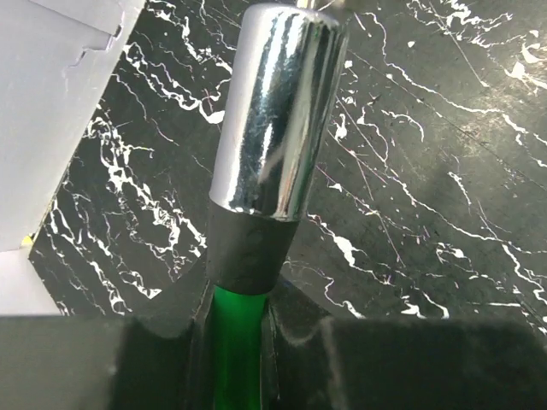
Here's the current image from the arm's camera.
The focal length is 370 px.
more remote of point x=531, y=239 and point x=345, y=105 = point x=345, y=105
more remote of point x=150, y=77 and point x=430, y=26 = point x=150, y=77
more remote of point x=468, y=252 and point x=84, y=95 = point x=84, y=95
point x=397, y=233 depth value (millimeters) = 356
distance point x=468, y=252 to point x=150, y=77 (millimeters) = 420
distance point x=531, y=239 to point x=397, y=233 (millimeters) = 101
